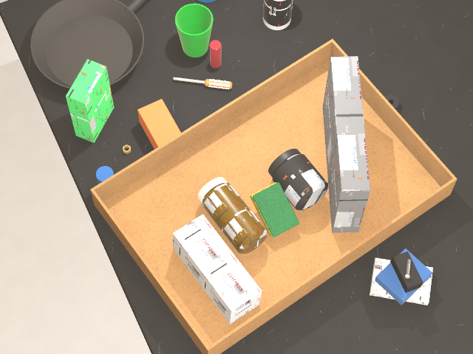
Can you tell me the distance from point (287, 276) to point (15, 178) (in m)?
1.083

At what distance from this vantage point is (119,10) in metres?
2.406

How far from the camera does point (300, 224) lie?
2.222m

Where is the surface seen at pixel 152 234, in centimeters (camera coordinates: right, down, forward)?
(-16.7, 11.5, 220.9)

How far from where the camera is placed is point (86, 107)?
2.163 meters

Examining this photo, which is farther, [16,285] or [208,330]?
[16,285]

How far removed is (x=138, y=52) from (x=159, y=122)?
0.188 metres

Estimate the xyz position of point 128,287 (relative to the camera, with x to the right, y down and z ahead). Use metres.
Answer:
(-0.209, 0.215, 2.165)

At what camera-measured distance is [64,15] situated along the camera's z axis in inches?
95.03

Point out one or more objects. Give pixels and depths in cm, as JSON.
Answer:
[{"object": "box", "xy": [345, 144], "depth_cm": 207.2}]

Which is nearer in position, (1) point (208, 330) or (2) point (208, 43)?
(1) point (208, 330)

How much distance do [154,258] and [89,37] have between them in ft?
1.753

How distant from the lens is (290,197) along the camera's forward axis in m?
2.191

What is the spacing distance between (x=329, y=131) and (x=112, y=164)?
448 millimetres

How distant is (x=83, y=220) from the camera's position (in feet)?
9.615

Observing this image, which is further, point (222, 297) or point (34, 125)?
point (34, 125)

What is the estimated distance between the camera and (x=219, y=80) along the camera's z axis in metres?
2.367

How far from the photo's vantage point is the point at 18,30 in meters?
2.416
